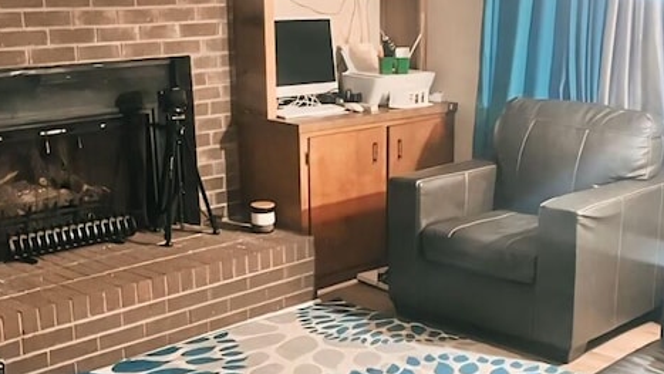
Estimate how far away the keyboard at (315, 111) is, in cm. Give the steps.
Opposite edges: (277, 114), (345, 110)
Actual size ≈ 30.5 cm
Apparent size = √((345 − 277)² + (114 − 110)²) = 68 px
Focal length ≈ 1050 px
Distance from the camera = focal length × actual size ÷ apparent size = 1050 × 30.5 ÷ 68 = 471.0 cm
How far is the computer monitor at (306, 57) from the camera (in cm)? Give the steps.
Opposite edges: (305, 18), (305, 95)
Actual size ≈ 35.4 cm
Apparent size = 95 − 18 = 77 px
Distance from the camera = focal length × actual size ÷ apparent size = 1050 × 35.4 ÷ 77 = 482.7 cm
